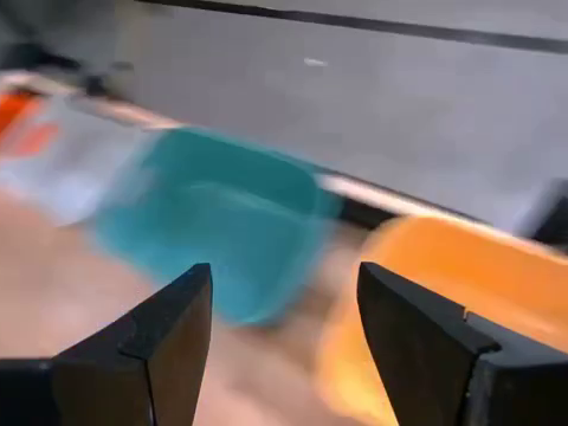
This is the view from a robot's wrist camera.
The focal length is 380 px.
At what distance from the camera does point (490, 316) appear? 12.0 inches
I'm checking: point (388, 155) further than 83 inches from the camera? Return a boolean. false
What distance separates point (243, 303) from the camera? 14.1 inches
